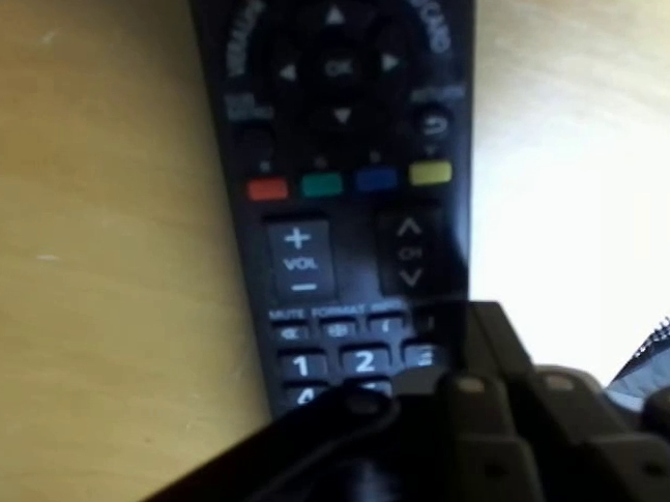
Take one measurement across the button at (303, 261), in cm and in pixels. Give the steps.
Real size ≈ 1.3 cm
Endpoints: (271, 265), (332, 258)
Size in pixels = sqrt((332 - 271)^2 + (265 - 258)^2) = 61 px
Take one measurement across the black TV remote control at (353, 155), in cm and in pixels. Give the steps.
Real size ≈ 4.9 cm
Endpoints: (221, 155), (469, 155)
Size in pixels = 469 - 221 = 248 px
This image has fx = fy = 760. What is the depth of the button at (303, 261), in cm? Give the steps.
Depth = focal length * real size / size in pixels = 760 * 1.3 / 61 = 16.2 cm
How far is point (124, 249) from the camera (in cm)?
18.2
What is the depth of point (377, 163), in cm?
14.8
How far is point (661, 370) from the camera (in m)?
0.830
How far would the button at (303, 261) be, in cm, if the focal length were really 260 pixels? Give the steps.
Depth = focal length * real size / size in pixels = 260 * 1.3 / 61 = 5.5 cm
